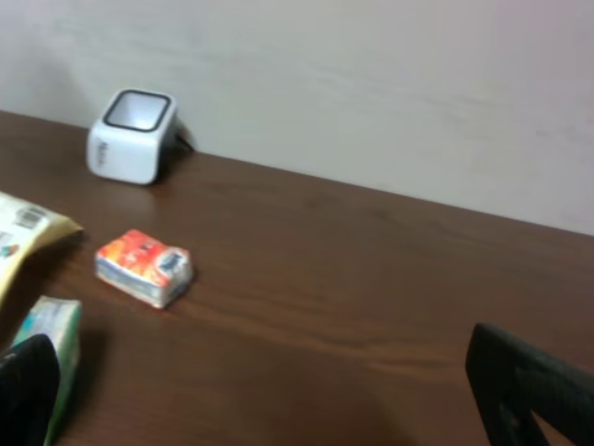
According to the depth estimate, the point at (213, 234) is 43.6 cm from the camera.
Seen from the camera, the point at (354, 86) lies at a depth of 56.1 cm.
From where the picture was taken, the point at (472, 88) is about 55.3 cm away.
